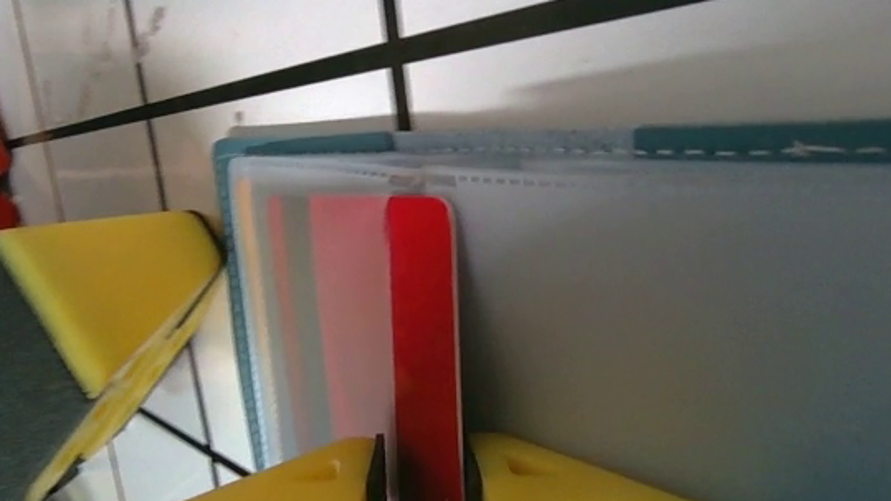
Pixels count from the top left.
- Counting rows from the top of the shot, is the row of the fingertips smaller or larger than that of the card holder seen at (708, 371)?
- larger
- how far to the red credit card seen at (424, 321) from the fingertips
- 0.9 inches
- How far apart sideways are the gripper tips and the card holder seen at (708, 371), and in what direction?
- 1.1 inches right
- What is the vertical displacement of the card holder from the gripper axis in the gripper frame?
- 1.2 inches up
